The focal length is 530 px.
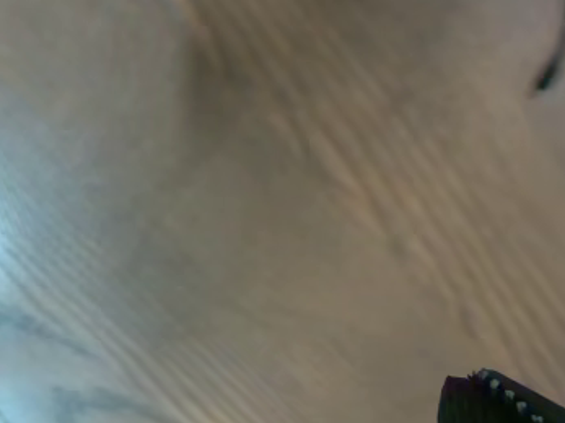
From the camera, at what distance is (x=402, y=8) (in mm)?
356

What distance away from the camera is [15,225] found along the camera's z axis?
0.291 meters

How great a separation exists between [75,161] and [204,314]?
126mm

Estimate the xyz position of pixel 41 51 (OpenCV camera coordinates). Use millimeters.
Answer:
(-136, -91, 283)

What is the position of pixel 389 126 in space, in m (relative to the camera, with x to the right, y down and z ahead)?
(0.069, -0.057, 0.365)

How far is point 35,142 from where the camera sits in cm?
28.8

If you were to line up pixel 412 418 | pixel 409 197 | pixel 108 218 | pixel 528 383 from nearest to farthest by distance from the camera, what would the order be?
pixel 108 218 → pixel 409 197 → pixel 412 418 → pixel 528 383

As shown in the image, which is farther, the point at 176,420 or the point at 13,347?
the point at 176,420

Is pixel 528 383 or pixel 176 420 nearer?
pixel 176 420

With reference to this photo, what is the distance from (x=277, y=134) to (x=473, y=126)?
0.142 m

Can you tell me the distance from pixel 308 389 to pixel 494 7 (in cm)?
28.9

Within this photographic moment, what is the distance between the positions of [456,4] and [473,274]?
0.188 m

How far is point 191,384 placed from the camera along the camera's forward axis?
1.123 feet

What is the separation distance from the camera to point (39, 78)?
0.934ft

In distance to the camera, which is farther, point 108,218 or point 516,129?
point 516,129

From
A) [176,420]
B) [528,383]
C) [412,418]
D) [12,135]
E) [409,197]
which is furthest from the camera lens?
[528,383]

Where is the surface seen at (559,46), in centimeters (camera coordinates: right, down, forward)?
(19.2, -11.6, 40.1)

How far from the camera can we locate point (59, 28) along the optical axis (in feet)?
0.934

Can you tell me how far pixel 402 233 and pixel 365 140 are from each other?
0.071 metres

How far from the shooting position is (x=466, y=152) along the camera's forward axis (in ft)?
1.272

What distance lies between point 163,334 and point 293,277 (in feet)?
0.306

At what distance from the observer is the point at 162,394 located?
0.336 metres

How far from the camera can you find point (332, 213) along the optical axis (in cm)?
36.0
